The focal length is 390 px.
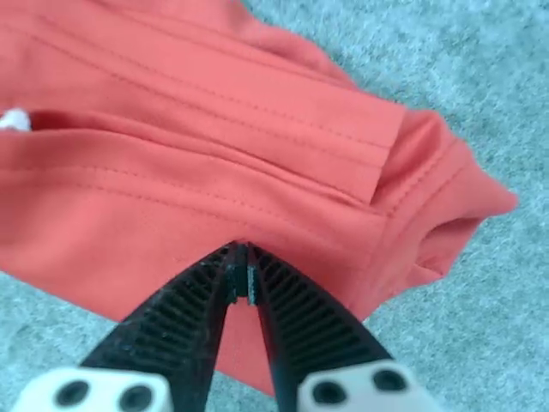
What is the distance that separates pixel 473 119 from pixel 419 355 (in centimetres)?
10.2

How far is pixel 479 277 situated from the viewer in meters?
0.164

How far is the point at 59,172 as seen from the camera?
0.135 meters

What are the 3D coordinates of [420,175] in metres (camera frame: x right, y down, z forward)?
(0.051, -0.009, 0.133)

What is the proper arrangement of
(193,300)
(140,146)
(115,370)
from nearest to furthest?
1. (115,370)
2. (193,300)
3. (140,146)

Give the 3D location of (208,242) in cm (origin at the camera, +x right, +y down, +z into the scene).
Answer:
(-2.3, 1.5, 14.5)

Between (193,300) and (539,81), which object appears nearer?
(193,300)

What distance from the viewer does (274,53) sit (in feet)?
0.425

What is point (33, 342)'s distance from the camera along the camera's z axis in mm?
153

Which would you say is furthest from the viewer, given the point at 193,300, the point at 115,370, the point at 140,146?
the point at 140,146

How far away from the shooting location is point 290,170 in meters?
0.133

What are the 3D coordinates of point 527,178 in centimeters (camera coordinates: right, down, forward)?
(10.1, -0.9, 15.4)

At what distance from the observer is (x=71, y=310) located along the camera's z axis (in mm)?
151

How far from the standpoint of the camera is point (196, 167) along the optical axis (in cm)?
13.4

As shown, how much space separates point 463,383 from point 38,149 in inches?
7.84

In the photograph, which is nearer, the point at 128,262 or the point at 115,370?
the point at 115,370

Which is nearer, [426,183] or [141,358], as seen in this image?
[141,358]

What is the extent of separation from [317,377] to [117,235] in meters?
0.096

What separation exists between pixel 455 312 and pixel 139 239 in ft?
0.440

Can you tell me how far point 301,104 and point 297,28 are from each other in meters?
0.026

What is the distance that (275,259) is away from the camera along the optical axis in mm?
120

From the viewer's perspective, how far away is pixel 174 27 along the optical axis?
0.127m

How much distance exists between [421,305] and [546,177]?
2.80 inches
